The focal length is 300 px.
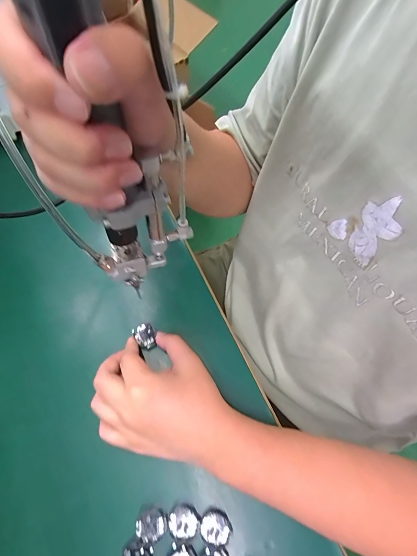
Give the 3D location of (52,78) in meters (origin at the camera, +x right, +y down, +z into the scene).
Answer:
(-0.063, -0.081, 0.121)

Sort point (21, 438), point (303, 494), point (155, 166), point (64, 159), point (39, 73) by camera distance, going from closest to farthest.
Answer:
1. point (39, 73)
2. point (64, 159)
3. point (155, 166)
4. point (303, 494)
5. point (21, 438)

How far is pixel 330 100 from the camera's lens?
23.9 cm

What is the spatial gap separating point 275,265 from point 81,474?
30.1 centimetres

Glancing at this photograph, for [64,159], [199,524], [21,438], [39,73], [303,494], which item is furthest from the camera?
[21,438]

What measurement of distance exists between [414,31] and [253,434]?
12.46 inches

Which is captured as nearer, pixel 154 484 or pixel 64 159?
pixel 64 159

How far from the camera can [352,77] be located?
8.63 inches

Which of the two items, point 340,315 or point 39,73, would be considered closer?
point 39,73

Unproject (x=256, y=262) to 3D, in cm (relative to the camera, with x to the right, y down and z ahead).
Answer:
(6.3, -2.1, 38.9)

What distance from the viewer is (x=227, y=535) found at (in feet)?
0.89

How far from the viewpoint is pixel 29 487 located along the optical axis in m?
0.29

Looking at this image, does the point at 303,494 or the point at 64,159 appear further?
the point at 303,494

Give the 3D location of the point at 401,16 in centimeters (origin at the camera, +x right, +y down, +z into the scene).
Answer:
(12.4, -16.8, 19.2)

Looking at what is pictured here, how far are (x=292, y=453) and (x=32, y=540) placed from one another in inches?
9.65

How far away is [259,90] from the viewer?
319mm

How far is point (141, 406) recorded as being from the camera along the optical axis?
0.868 ft

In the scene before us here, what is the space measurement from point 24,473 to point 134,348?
0.16 m

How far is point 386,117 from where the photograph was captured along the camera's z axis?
8.11 inches

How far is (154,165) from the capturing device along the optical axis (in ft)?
0.62

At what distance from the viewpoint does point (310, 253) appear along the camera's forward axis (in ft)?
1.01

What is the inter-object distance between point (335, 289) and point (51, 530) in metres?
0.34
